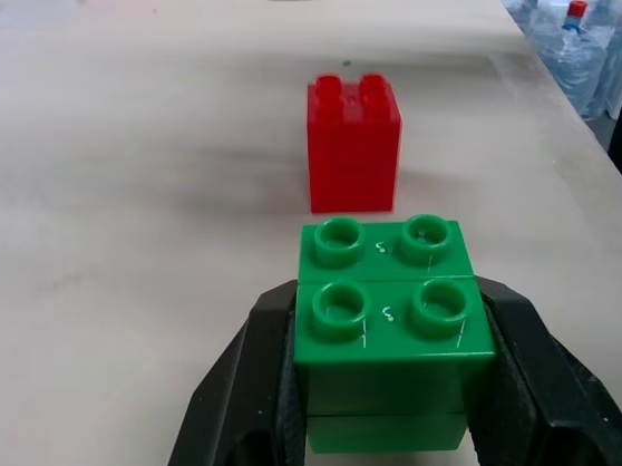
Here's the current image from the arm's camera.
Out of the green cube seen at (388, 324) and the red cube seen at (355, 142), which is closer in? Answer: The green cube.
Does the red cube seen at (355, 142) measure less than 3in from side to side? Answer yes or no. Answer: Yes.
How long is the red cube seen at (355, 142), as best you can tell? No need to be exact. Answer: 5cm.
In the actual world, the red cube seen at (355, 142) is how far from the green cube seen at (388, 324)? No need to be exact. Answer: 9cm.
